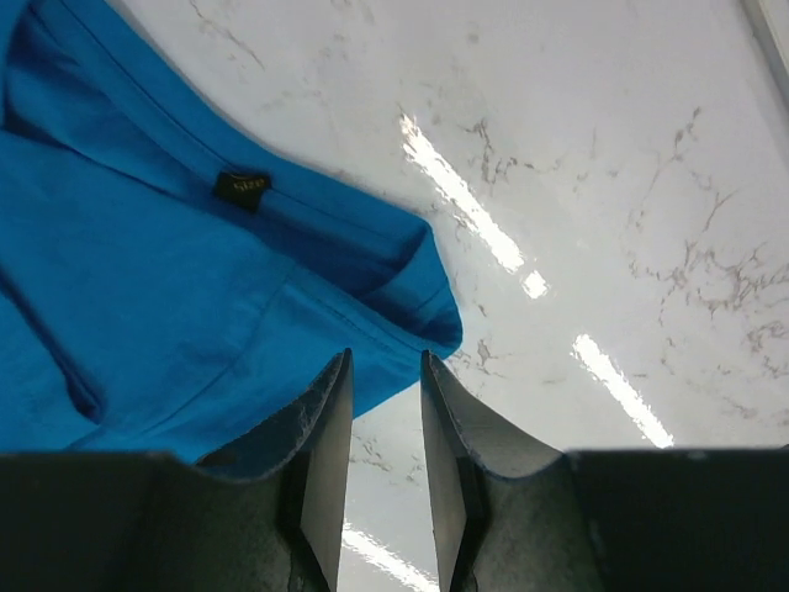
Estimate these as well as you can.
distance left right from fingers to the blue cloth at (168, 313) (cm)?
Left by 8.9 cm.
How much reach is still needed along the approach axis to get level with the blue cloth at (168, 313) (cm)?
About 4.1 cm.
